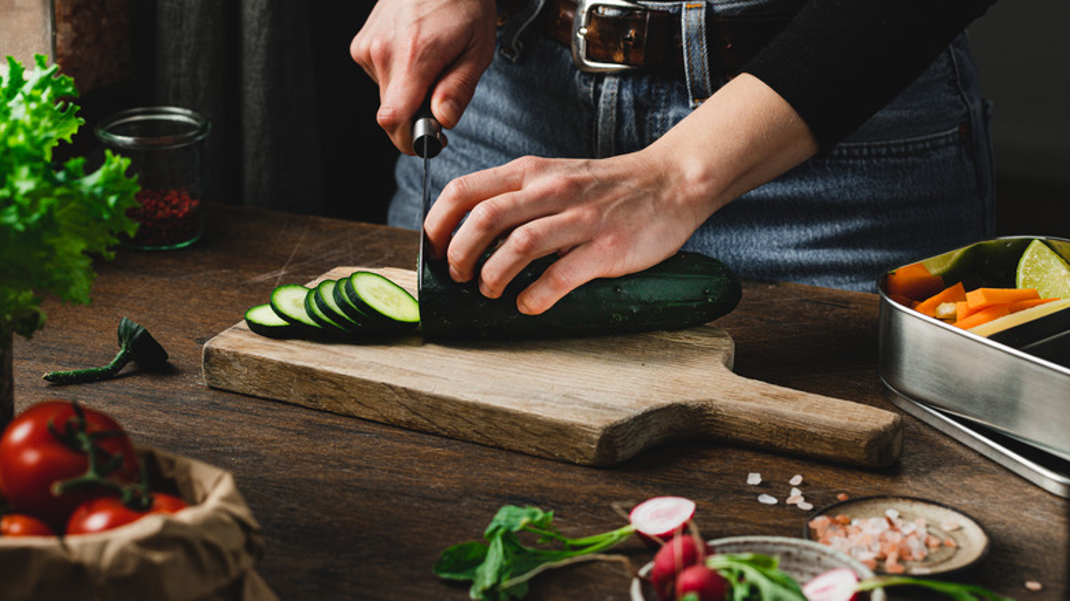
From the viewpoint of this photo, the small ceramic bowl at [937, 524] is 30.0 inches away.
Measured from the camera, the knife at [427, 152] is 36.7 inches away.
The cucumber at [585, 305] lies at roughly 36.1 inches from the camera.
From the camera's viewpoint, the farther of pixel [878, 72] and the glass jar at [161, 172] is the glass jar at [161, 172].
